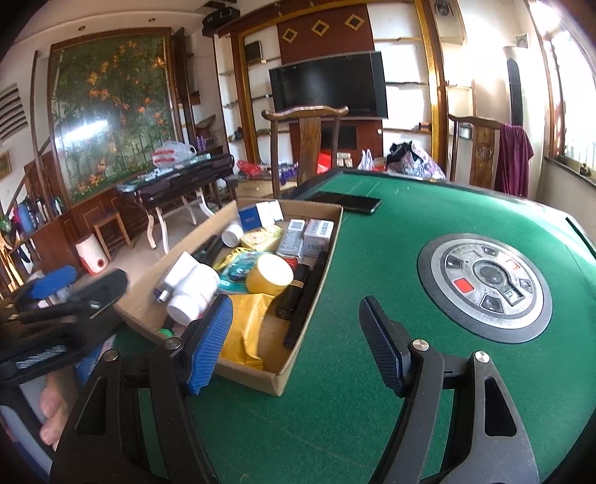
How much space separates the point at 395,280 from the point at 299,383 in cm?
16.3

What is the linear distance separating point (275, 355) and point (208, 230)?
0.791ft

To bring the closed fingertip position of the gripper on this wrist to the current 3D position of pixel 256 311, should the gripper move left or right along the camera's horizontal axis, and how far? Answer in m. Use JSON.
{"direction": "left", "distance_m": 0.035}

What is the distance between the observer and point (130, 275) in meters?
1.655

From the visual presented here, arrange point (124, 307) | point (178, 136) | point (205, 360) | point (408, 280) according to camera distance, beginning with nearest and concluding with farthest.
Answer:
point (205, 360) → point (124, 307) → point (408, 280) → point (178, 136)

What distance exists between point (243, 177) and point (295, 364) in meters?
1.852

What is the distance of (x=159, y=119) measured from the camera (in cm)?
239.9

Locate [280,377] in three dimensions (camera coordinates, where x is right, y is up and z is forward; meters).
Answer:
(-0.010, -0.094, 0.141)

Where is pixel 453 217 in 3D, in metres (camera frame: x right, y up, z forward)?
(0.312, 0.051, 0.374)

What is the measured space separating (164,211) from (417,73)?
8.791 feet

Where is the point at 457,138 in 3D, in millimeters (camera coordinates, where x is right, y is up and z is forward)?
(886, 570, 926)

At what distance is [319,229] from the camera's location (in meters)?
0.302

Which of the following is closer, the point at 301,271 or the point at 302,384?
the point at 302,384

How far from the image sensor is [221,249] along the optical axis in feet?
1.084

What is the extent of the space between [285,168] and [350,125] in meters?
0.869

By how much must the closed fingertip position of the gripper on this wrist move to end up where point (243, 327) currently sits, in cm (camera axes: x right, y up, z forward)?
(-4.4, -3.3, 4.8)

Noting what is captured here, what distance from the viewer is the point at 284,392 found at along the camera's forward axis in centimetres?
15.6

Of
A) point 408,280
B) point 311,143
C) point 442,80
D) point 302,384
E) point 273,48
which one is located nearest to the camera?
point 302,384

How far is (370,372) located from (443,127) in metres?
2.164

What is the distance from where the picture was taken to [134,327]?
0.192 m

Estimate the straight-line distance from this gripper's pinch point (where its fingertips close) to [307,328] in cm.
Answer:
9.7

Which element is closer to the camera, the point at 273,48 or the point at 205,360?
the point at 205,360

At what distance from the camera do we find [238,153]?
290.8 cm

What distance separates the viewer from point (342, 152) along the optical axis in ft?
7.367

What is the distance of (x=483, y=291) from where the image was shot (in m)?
0.203

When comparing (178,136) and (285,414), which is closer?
(285,414)

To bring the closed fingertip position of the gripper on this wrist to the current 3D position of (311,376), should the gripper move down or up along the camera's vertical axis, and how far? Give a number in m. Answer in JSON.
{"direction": "down", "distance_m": 0.073}
